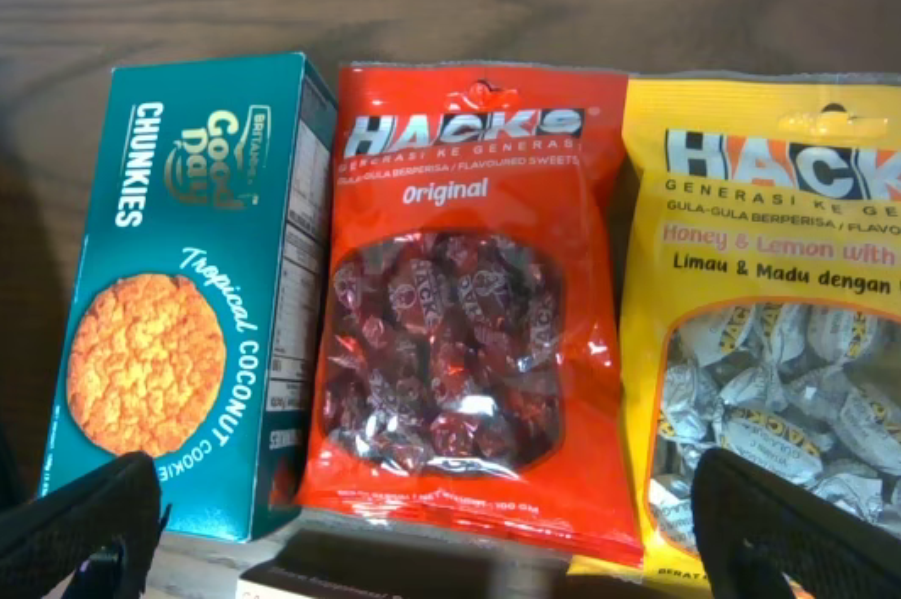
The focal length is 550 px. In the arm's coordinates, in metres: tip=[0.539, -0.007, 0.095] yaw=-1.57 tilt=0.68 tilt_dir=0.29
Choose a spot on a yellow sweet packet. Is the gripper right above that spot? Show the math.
Yellow sweet packet: at (813, 330)
Spot straight below the gripper: (473, 460)
Error right in the picture ≈ 0.094 m
Error up in the picture ≈ 0.036 m
Picture right, in the arm's axes = (cos(yaw), sin(yaw)) = (cos(-1.57), sin(-1.57)) = (0.001, -1.000)
Picture up, in the arm's axes = (-sin(yaw), cos(yaw)) = (1.000, 0.001)
Move = error right × picture right + error up × picture up = 0.094 × (0.001, -1.000) + 0.036 × (1.000, 0.001) = (0.036, -0.094) m
Target = tip + move = (0.539, -0.007) + (0.036, -0.094) = (0.575, -0.101) m
Length of the move = √(0.036² + (-0.094)²) = 0.101 m
Lined up (within 0.02 m)? 0.101 ≥ 0.02, so no
